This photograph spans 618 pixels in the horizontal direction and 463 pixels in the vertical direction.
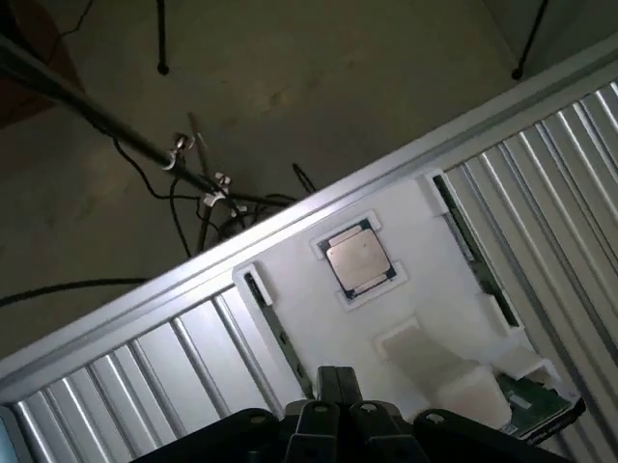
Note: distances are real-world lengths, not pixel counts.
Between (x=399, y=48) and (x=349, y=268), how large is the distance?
45.41 inches

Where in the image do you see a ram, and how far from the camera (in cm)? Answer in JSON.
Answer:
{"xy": [278, 334], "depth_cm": 29.3}

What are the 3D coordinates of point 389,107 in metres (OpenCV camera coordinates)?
(0.259, -0.409, 1.204)

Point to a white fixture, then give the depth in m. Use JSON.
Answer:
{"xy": [407, 217], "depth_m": 0.317}

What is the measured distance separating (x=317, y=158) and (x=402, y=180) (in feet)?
2.91

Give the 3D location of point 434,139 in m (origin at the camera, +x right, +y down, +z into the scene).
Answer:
(0.109, -0.084, 0.329)

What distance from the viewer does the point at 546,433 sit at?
0.24 metres

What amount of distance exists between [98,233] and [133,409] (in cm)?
100.2

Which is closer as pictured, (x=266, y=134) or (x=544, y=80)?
(x=544, y=80)

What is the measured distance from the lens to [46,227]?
1165 millimetres

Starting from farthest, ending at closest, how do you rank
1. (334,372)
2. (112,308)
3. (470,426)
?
(112,308) > (334,372) > (470,426)

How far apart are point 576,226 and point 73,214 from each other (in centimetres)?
127.9

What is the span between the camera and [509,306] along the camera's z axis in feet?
0.95

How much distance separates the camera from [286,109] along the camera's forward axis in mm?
1203

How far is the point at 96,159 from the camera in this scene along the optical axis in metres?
1.19

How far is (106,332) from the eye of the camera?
12.41 inches

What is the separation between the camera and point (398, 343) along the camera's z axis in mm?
289

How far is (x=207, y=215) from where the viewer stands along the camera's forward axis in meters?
0.82

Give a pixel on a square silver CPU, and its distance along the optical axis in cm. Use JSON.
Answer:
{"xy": [357, 262], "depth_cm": 30.1}

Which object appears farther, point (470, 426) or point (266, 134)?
point (266, 134)
